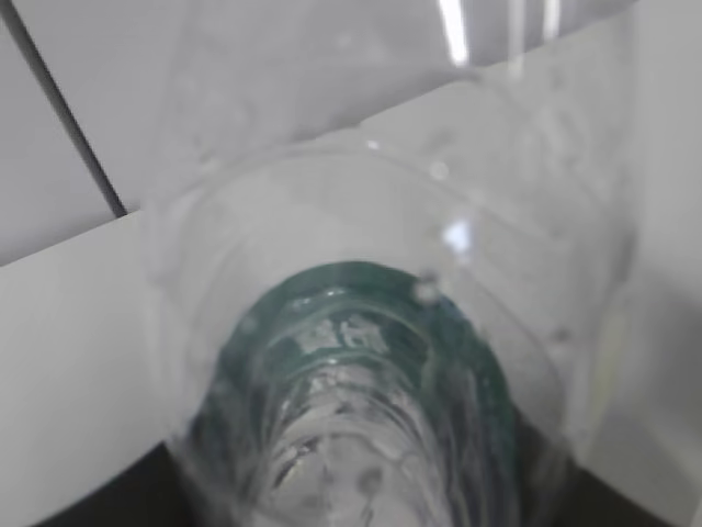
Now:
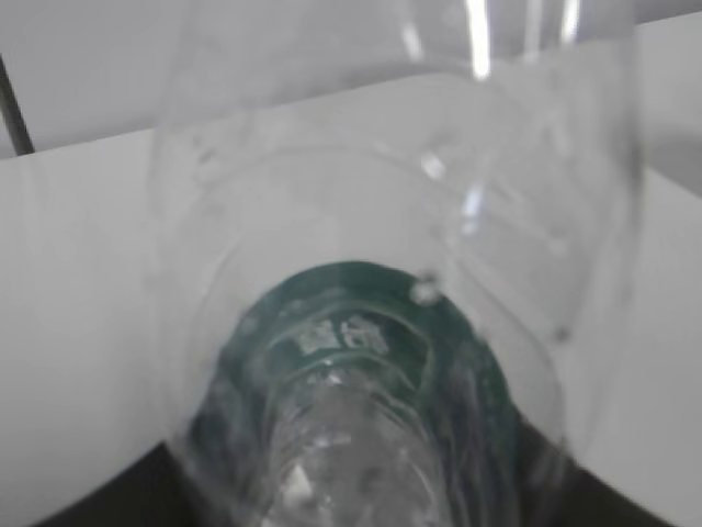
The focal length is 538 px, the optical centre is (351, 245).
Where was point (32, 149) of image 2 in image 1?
[126, 214]
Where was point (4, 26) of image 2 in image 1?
[98, 148]
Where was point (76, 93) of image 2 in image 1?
[150, 176]
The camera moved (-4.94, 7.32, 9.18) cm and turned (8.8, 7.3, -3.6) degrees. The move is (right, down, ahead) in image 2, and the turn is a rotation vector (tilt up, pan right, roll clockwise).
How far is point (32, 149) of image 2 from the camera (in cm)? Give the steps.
In image 1: (126, 214)
Lens distortion: small
Without the rotation = (126, 214) rotated by (-8.8, -7.3, 3.6) degrees = (40, 280)
Parallax in y = 280 - 149 = 131 px
Pixels from centre = 280 - 245 = 35 px
Depth = (focal length * move down - pixels from centre * move ahead) / parallax = (538 * 7.32 - 35 * 9.18) / 131 = (3938.16 - 321.3) / 131 = 3616.86 / 131 = 27.6 cm
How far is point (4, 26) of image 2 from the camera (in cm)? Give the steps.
In image 1: (98, 148)
Lens distortion: small
Without the rotation = (98, 148) rotated by (-8.8, -7.3, 3.6) degrees = (19, 209)
Parallax in y = 209 - 26 = 183 px
Pixels from centre = 209 - 245 = -36 px
Depth = (focal length * move down - pixels from centre * move ahead) / parallax = (538 * 7.32 - (-36) * 9.18) / 183 = (3938.16 - (-330.48)) / 183 = 4268.64 / 183 = 23.3 cm
